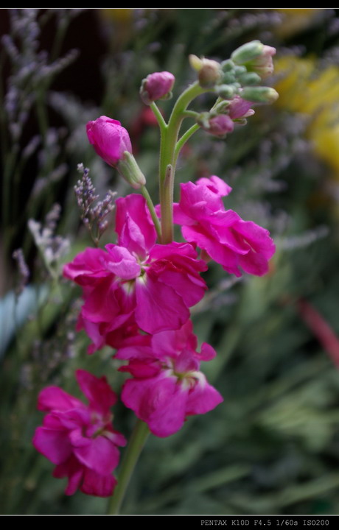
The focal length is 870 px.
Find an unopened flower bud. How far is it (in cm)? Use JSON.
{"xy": [115, 149], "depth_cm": 25.4}
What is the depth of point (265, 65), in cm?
25.1
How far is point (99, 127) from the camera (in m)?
0.252
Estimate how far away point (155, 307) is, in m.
0.253
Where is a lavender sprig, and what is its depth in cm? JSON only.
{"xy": [91, 209], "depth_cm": 27.1}
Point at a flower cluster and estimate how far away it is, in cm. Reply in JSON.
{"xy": [155, 280], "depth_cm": 25.9}
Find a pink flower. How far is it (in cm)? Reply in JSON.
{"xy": [137, 277], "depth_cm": 26.2}
